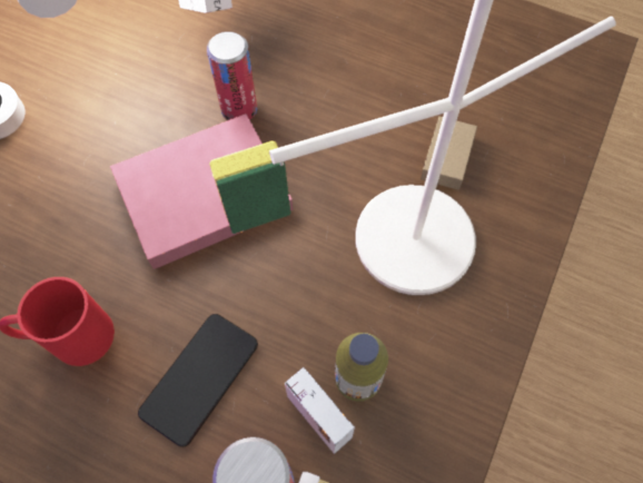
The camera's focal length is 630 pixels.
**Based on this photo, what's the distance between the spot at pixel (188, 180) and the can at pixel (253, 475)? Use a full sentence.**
The can at pixel (253, 475) lies at a distance from the spot at pixel (188, 180) of about 0.403 m.

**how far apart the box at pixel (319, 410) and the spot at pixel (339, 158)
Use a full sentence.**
The straight-line distance between the box at pixel (319, 410) and the spot at pixel (339, 158) is 0.372 m.

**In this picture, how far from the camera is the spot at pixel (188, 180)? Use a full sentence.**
The distance between the lens and the spot at pixel (188, 180) is 0.847 m.

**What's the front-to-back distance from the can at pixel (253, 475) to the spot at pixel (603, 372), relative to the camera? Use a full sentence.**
The difference in camera distance, the spot at pixel (603, 372) minus the can at pixel (253, 475), is 1.103 m.

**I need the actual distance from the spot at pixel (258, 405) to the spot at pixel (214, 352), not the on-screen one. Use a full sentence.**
The spot at pixel (214, 352) lies at a distance from the spot at pixel (258, 405) of about 0.084 m.

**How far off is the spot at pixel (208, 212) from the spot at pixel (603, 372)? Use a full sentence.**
From the spot at pixel (603, 372) to the spot at pixel (208, 212) it is 1.333 m.

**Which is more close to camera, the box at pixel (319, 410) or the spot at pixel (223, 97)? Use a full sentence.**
Of the two, the box at pixel (319, 410) and the spot at pixel (223, 97), the one nearest the camera is the box at pixel (319, 410).

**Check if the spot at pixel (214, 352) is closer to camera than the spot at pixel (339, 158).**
yes

